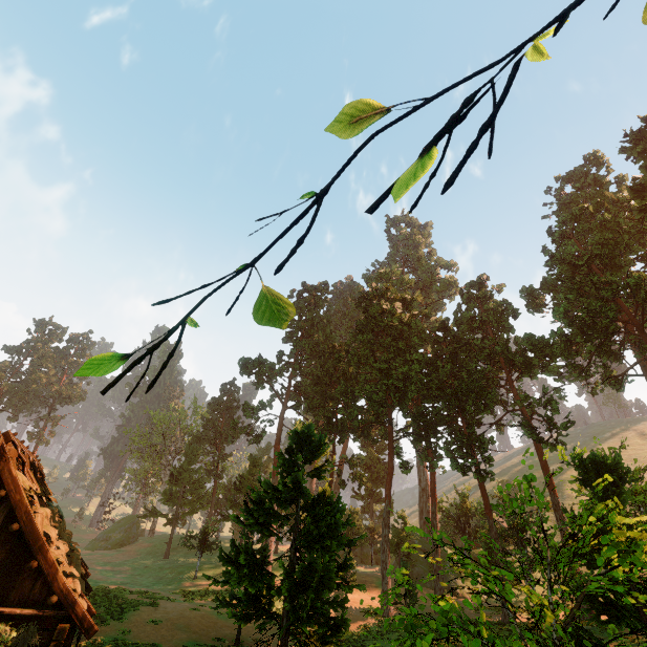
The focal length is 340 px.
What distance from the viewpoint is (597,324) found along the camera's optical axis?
26985 mm

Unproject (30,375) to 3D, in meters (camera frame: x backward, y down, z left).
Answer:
(-64.15, 10.18, 56.48)

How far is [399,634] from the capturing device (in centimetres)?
2161

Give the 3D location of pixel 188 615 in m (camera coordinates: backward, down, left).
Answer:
(-21.63, 18.84, 8.74)

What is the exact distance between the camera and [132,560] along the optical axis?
4193 centimetres

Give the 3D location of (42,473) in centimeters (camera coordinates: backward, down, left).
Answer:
(-1716, 775, 1449)

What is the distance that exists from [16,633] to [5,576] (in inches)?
60.4

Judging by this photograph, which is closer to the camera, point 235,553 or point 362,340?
point 235,553

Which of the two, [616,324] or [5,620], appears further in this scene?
[616,324]

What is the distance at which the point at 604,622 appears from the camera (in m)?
9.61

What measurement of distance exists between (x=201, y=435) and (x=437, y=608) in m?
51.5

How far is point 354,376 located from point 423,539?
69.0 feet

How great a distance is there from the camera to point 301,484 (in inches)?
427

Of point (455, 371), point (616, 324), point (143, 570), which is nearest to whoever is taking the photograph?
point (616, 324)

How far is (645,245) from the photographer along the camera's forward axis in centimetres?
3419

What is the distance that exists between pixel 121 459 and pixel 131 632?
70.8 metres

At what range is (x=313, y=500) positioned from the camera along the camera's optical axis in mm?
12654

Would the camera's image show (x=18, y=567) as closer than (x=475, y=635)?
No

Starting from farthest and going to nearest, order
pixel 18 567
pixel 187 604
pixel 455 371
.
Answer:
pixel 455 371 → pixel 187 604 → pixel 18 567

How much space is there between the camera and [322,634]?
409 inches

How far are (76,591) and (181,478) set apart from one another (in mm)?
37530

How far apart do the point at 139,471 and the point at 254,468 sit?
1247 inches

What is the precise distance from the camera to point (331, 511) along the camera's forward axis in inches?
430
